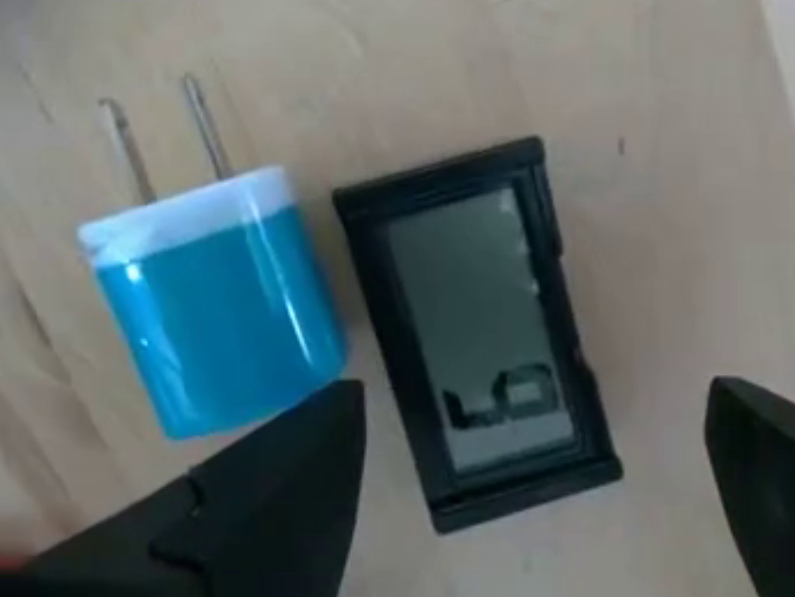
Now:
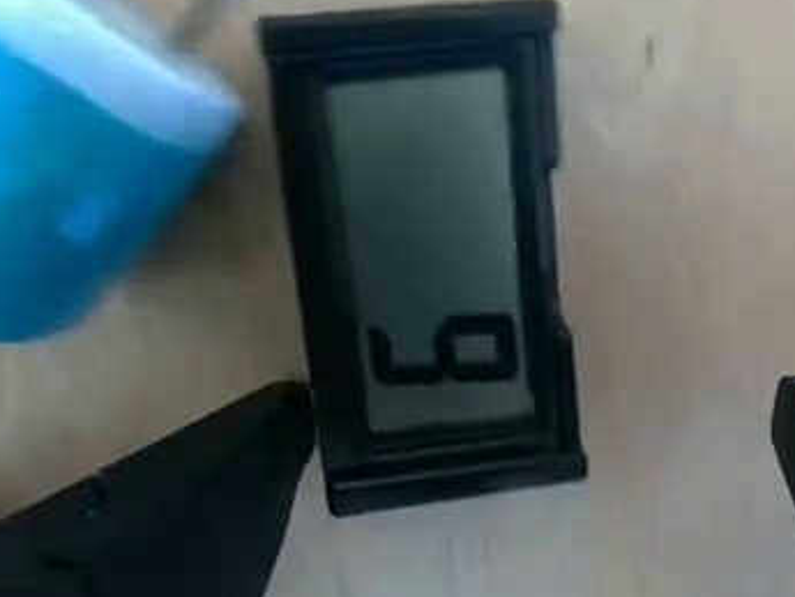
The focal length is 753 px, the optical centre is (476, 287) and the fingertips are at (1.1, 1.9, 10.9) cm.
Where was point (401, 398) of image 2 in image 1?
[474, 439]
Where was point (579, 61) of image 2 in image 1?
[568, 164]
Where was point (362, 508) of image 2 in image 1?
[458, 526]
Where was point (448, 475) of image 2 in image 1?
[517, 492]
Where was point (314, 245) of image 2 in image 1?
[395, 338]
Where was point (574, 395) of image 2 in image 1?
[603, 416]
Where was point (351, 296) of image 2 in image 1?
[426, 371]
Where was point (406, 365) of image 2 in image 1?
[474, 414]
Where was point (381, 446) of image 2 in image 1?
[465, 477]
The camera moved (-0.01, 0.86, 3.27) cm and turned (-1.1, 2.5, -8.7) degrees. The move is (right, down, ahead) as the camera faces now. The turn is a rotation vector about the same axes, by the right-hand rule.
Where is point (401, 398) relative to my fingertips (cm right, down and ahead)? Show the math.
Same point in image 1: (474, 439)
Lens distortion: small
Without the rotation = (474, 439) rotated by (1.1, -2.5, 8.7) degrees = (419, 420)
Disparity in y = 420 - 398 = 22 px
Pixels from centre = 420 - 287 = 133 px
Depth = (focal length * move down - pixels from centre * move ahead) / disparity = (753 * 0.86 - 133 * 3.27) / 22 = (647.58 - 434.91) / 22 = 212.67 / 22 = 9.7 cm
Right of the camera = (x - centre x) * depth / focal length = (401 - 476) * 9.7 / 753 = -1.0 cm
Down from the camera = (y - centre y) * depth / focal length = (398 - 287) * 9.7 / 753 = 1.4 cm
Offset = (right, down, depth) - fingertips = (-1.0, 1.4, 9.7) - (1.1, 1.9, 10.9) = (-2.1, -0.5, -1.2) cm
If I closed now, would that point be between the fingertips? maybe
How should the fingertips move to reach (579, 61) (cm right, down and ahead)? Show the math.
Same point in image 1: (568, 164)
Lens distortion: small
Without the rotation = (568, 164) rotated by (1.1, -2.5, 8.7) degrees = (554, 163)
Disparity in y = 163 - 61 = 102 px
Pixels from centre = 163 - 287 = -124 px
Depth = (focal length * move down - pixels from centre * move ahead) / disparity = (753 * 0.86 - (-124) * 3.27) / 102 = (647.58 - (-405.48)) / 102 = 1053.06 / 102 = 10.3 cm
Right of the camera = (x - centre x) * depth / focal length = (579 - 476) * 10.3 / 753 = 1.4 cm
Down from the camera = (y - centre y) * depth / focal length = (61 - 287) * 10.3 / 753 = -3.1 cm
Offset = (right, down, depth) - fingertips = (1.4, -3.1, 10.3) - (1.1, 1.9, 10.9) = (0.3, -5.0, -0.6) cm
If I closed now, would that point be between the fingertips? no
